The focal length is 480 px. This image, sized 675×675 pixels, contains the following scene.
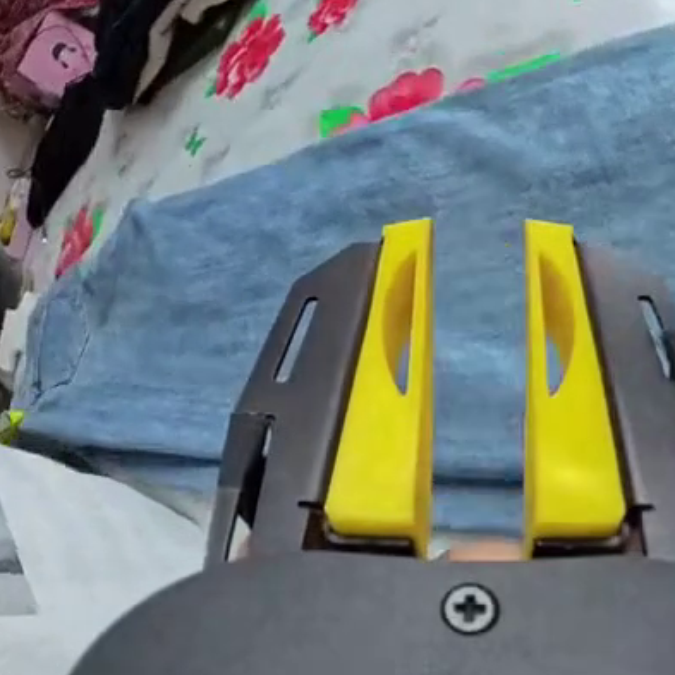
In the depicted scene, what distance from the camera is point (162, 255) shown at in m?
0.550

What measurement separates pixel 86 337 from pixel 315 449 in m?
0.726

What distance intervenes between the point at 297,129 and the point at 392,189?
0.629ft

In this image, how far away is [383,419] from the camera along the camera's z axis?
7.7cm

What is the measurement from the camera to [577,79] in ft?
0.893

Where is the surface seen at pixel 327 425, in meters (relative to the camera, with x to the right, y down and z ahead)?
(-0.002, 0.014, 0.078)

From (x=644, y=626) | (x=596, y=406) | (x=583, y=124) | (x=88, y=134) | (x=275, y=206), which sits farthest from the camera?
(x=88, y=134)

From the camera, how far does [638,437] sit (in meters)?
0.064

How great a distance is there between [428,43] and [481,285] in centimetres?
24.9

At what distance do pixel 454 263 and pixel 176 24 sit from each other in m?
0.690

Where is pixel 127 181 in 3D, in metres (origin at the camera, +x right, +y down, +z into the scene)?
(-0.383, -0.257, 0.802)

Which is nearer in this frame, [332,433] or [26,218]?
[332,433]

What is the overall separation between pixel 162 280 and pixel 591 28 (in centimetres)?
51.1

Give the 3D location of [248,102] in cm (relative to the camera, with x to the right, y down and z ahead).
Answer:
(-12.7, -29.6, 57.8)

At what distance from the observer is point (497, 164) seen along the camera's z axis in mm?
305

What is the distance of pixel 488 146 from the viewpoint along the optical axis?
309 mm

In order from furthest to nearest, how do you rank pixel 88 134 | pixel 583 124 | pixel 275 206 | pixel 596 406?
pixel 88 134, pixel 275 206, pixel 583 124, pixel 596 406

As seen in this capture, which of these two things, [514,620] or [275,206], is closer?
[514,620]

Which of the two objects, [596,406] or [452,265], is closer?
[596,406]

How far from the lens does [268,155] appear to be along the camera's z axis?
0.518m

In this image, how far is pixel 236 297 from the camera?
47.9 cm

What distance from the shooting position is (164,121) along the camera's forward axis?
75.7cm

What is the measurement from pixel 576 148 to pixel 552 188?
3.2cm
